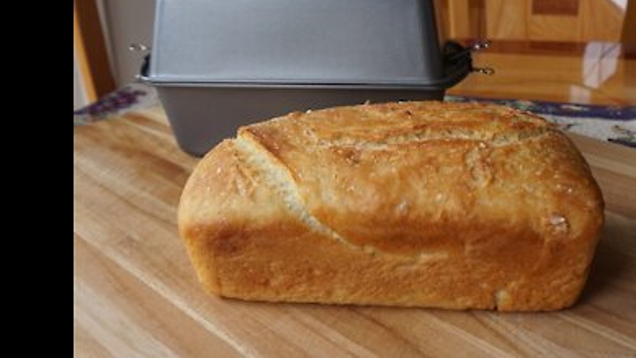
How far back from the lens is the metal loaf pan near <290, 44>? -> 28.5 in.
How far back from the lens is the loaf of bread? -> 23.4 in.
How far back from the lens is pixel <411, 262>? -> 24.1 in.
How far back from the lens is pixel <586, 296>? -> 24.6 in.
How far back from the lens is pixel <283, 210>? -> 23.8 in.
How far back from the lens is pixel <182, 105>? -> 29.7 in.
What's the straight distance from the metal loaf pan near <290, 44> over to pixel <411, 262>? -> 7.7 in.
distance the loaf of bread near <394, 210> and pixel <182, 105> -> 9.1 in.
